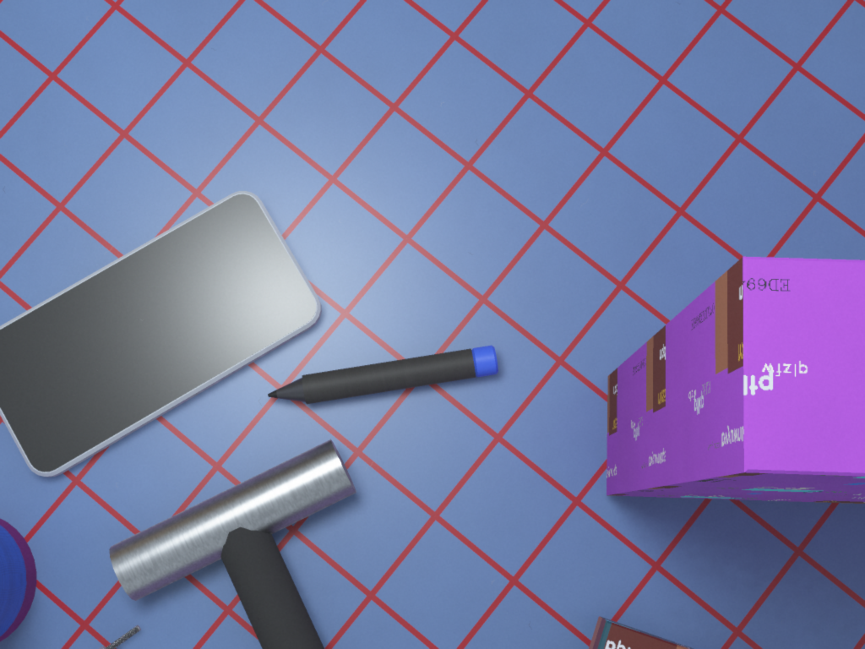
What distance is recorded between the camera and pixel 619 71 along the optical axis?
625 mm

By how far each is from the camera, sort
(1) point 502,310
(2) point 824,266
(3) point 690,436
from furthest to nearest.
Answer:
(1) point 502,310
(3) point 690,436
(2) point 824,266

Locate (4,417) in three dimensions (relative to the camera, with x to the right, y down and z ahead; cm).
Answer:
(-19.8, 4.3, 59.3)

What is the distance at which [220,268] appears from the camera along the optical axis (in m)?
0.603

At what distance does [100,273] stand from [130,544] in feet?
0.422

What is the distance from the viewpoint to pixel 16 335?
23.58 inches

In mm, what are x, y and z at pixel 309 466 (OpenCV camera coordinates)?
(-55, 64, 571)

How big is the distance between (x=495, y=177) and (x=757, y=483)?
0.863 ft

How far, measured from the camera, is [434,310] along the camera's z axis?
60.8 cm

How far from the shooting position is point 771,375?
12.82 inches

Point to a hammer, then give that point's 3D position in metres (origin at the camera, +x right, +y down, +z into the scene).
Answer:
[242,543], at (-0.084, 0.097, 0.566)

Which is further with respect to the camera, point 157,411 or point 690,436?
point 157,411

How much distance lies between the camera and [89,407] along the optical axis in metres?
0.593

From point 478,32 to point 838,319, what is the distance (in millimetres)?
342

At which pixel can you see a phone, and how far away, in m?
(149,333), 0.599 m

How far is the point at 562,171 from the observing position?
617mm

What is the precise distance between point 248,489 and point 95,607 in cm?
9.3

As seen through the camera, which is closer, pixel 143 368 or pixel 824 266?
pixel 824 266

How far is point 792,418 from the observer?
324 millimetres
